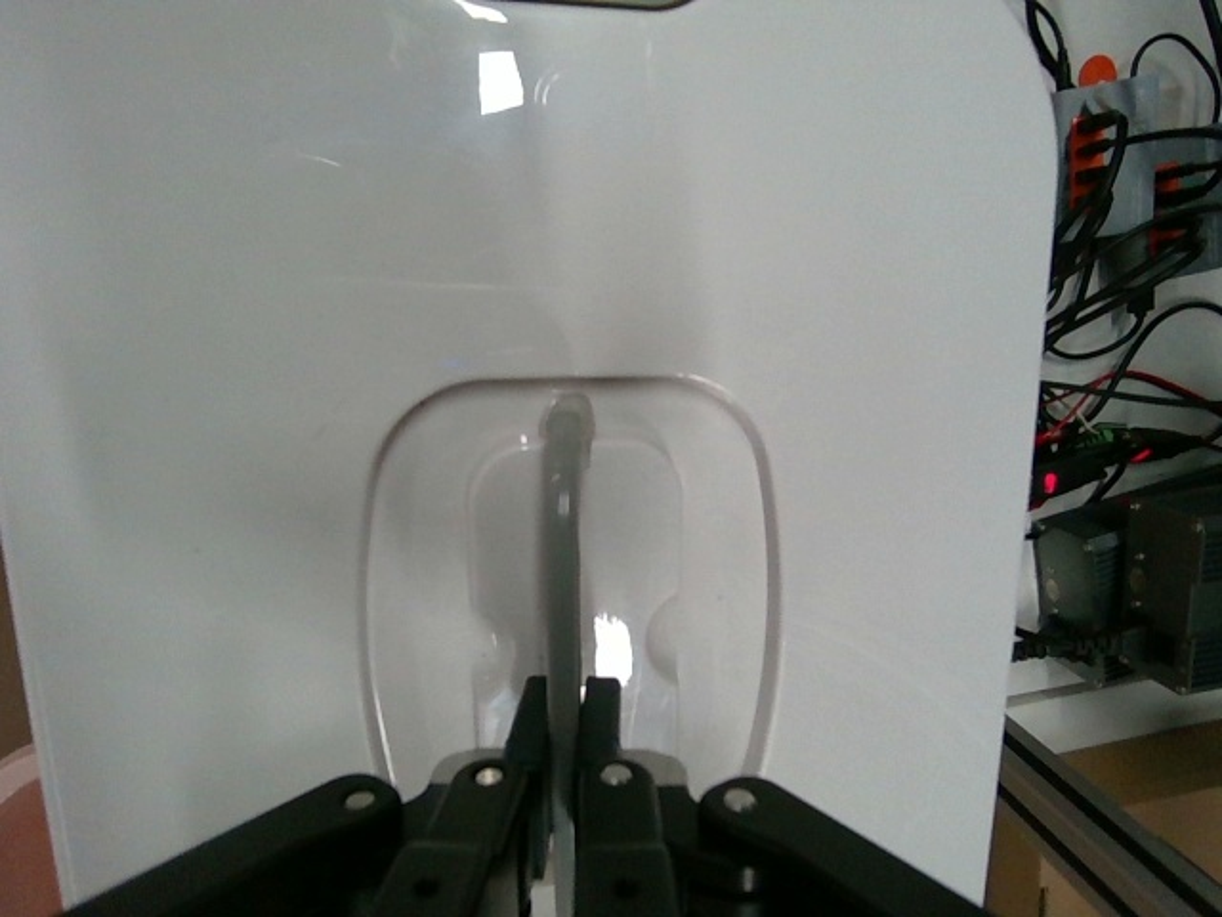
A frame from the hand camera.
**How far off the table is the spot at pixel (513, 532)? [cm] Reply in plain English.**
Its height is 0.0 centimeters.

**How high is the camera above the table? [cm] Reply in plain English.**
The camera is at 15.2 centimeters.

